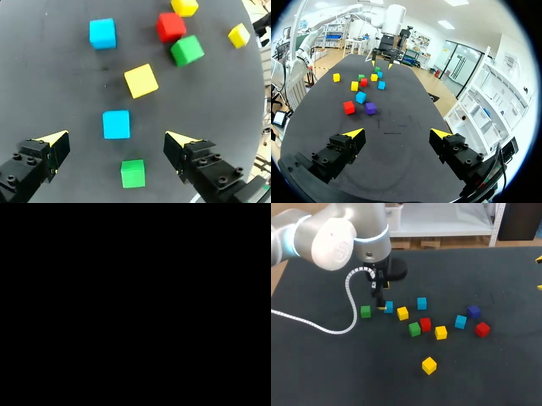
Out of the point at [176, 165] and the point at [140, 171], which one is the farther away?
point at [140, 171]
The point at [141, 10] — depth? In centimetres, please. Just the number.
17.1
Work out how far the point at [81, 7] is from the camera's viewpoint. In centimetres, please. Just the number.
16.4
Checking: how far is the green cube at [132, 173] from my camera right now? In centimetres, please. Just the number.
15.4
